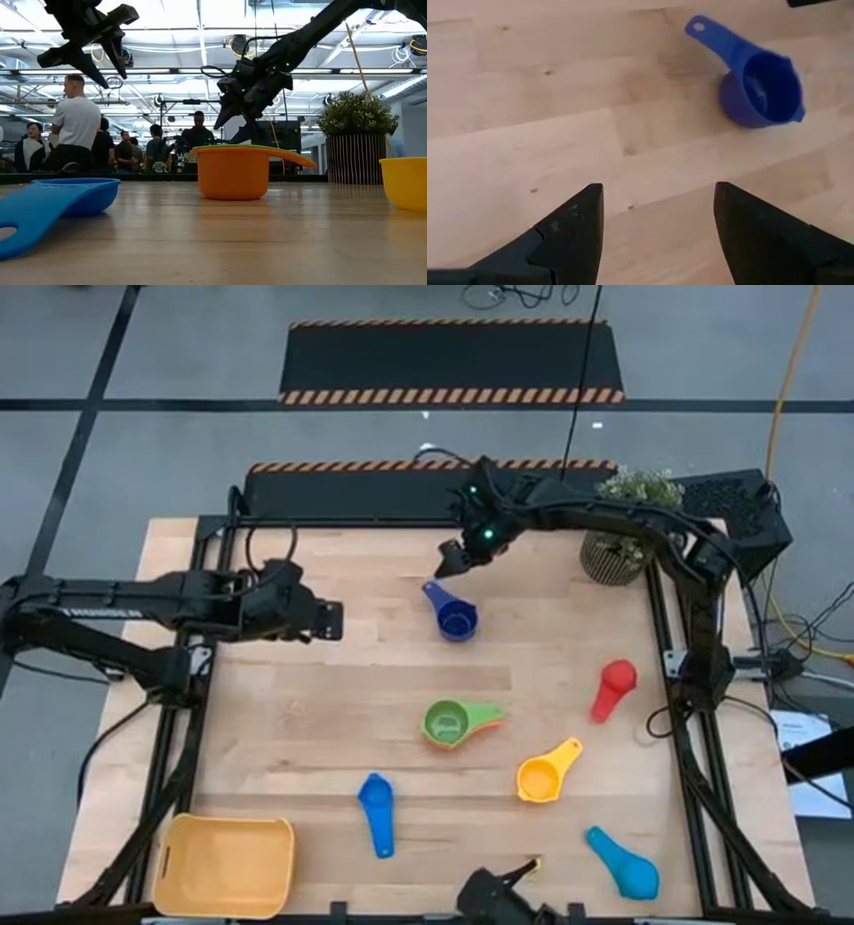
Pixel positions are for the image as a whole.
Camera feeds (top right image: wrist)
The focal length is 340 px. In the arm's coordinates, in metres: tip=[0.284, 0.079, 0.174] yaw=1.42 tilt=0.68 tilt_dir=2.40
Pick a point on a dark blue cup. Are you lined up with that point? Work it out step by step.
Dark blue cup: at (760, 84)
Spot straight below the gripper: (550, 206)
Error right in the image ~ 0.216 m
Error up in the image ~ 0.131 m
Image right, in the arm's axes = (cos(yaw), sin(yaw)) = (cos(1.42), sin(1.42)) = (0.150, 0.989)
Image up, in the arm's axes = (-sin(yaw), cos(yaw)) = (-0.989, 0.150)
Move = error right * image right + error up * image up = 0.216 * (0.150, 0.989) + 0.131 * (-0.989, 0.150) = (-0.097, 0.233) m
New position = tip + move = (0.284, 0.079) + (-0.097, 0.233) = (0.187, 0.312) m
Length of the move = sqrt((-0.097)**2 + 0.233**2) = 0.252 m
Lined up (within 0.02 m)? 0.252 >= 0.02, so no
